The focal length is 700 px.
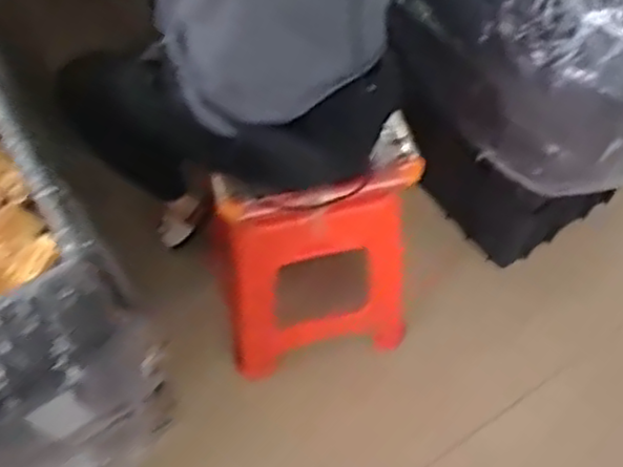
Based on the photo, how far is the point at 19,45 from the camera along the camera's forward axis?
45.02 inches

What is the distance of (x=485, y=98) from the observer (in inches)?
48.90

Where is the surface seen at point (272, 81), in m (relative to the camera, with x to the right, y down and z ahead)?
(-0.046, -0.179, 0.859)

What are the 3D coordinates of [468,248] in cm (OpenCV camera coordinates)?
(33.0, 3.5, 147.3)

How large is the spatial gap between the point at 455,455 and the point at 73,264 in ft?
2.859

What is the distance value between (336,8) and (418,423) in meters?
0.863

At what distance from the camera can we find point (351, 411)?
139.1 cm

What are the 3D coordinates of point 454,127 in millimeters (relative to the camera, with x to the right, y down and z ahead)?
(244, -176, 1213)

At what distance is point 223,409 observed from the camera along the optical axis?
1.352 meters

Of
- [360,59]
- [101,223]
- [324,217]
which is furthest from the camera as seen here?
[101,223]

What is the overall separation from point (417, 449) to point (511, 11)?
0.823 metres

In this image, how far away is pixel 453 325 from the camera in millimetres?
1411

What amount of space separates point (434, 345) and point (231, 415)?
0.429m

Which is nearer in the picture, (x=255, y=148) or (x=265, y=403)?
(x=255, y=148)

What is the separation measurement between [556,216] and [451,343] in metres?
0.327

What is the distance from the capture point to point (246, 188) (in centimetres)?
102.3

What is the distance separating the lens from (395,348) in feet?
4.571

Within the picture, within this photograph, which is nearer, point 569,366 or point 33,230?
point 33,230

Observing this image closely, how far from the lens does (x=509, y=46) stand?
105.0 cm

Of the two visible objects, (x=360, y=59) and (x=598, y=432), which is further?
(x=598, y=432)

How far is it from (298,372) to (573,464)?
567 millimetres

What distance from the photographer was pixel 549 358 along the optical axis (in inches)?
54.91

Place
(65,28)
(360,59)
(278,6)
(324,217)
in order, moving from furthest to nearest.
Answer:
(65,28)
(324,217)
(360,59)
(278,6)
